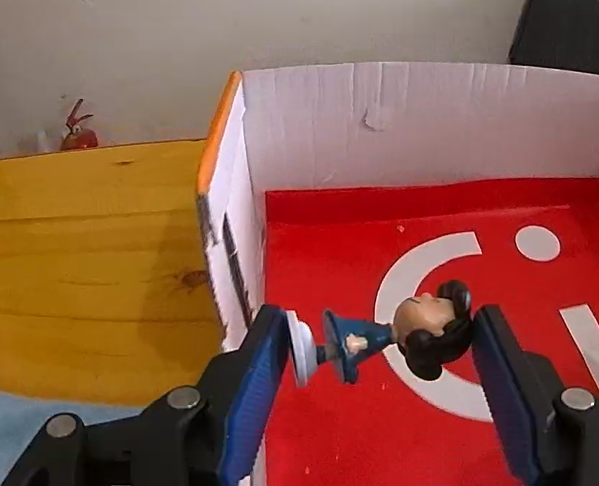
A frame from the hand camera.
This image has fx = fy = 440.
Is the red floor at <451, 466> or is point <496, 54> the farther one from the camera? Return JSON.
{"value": "point <496, 54>"}

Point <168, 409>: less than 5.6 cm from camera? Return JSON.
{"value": false}

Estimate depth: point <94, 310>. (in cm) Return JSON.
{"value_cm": 25.8}

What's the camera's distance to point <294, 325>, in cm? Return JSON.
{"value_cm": 11.0}

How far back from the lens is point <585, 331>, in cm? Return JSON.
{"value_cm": 20.9}

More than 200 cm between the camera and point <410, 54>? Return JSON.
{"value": false}

